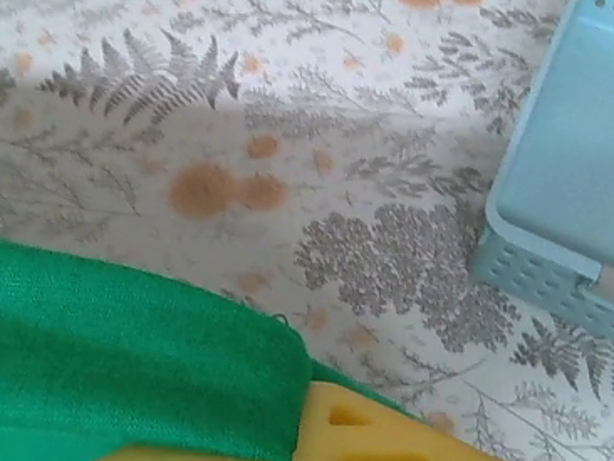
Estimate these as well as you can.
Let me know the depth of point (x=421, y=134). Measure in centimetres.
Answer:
About 48.3 centimetres from the camera.
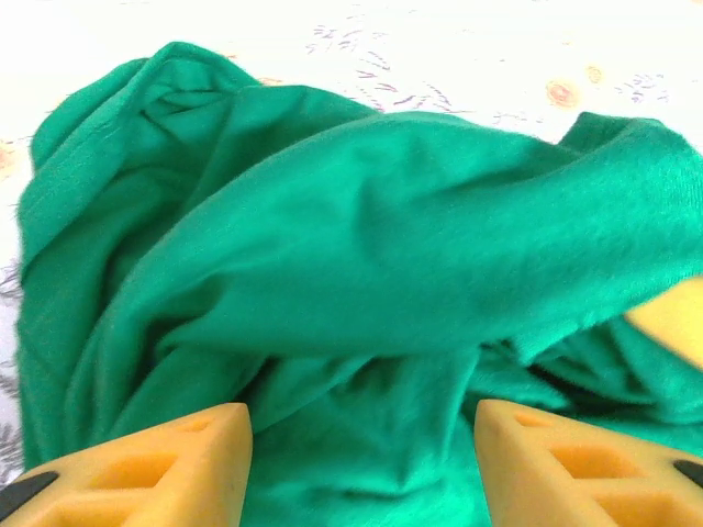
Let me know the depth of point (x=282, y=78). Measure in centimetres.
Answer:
About 26.2 centimetres from the camera.
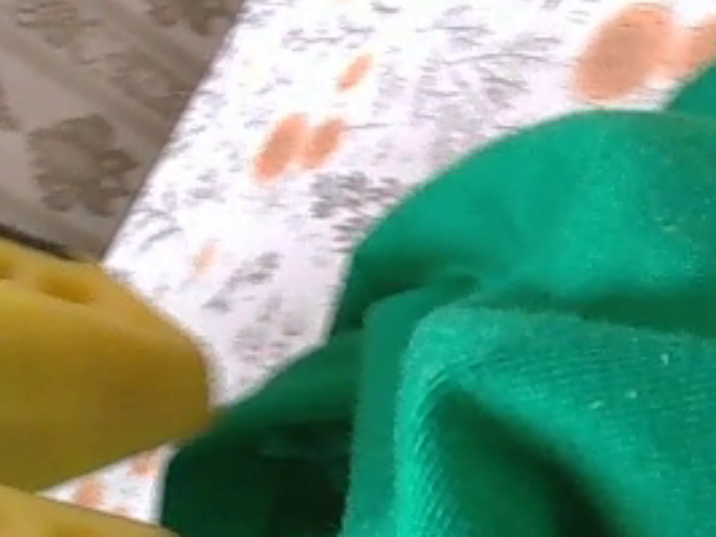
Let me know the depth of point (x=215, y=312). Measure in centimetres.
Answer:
About 49.8 centimetres from the camera.
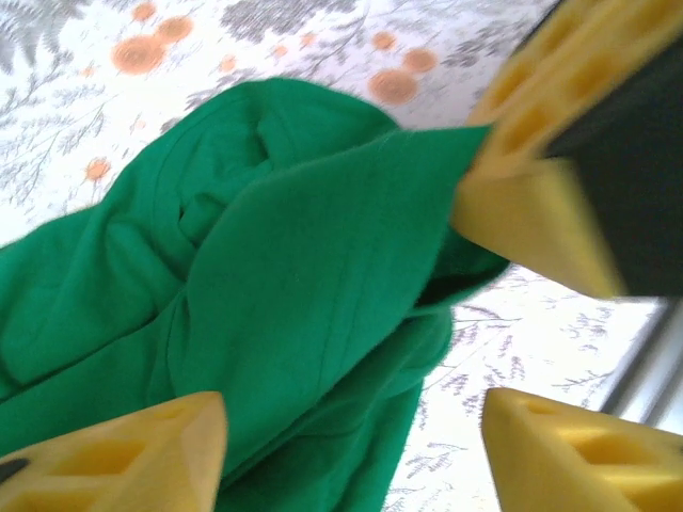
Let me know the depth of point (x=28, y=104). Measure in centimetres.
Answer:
About 32.9 centimetres from the camera.
